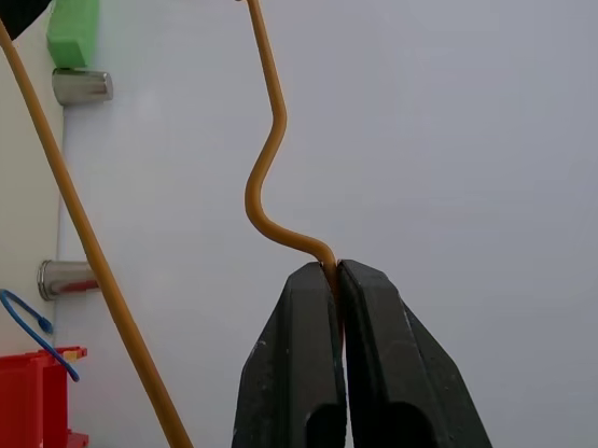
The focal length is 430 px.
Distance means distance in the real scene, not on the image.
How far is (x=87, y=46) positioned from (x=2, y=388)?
550 millimetres

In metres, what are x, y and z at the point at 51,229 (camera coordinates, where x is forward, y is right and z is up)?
(0.656, -0.392, -0.009)

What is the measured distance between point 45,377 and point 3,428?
9.8 cm

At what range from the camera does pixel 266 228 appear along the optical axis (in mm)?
115

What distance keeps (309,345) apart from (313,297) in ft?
0.038

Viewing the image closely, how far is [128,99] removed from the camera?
0.760 metres

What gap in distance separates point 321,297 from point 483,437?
3.3 centimetres

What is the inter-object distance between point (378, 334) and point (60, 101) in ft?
2.618

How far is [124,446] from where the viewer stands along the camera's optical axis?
597mm

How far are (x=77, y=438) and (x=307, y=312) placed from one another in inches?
23.34

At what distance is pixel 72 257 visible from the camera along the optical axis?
0.667 meters

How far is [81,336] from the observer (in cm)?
63.7

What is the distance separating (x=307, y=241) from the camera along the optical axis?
107mm

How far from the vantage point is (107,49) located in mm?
778

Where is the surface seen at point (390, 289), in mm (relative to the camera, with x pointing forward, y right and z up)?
(80, 17, -12)

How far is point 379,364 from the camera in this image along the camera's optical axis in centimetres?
6.4

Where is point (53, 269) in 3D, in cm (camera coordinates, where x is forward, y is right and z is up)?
(60.8, -36.1, -6.7)

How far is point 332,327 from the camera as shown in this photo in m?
0.072
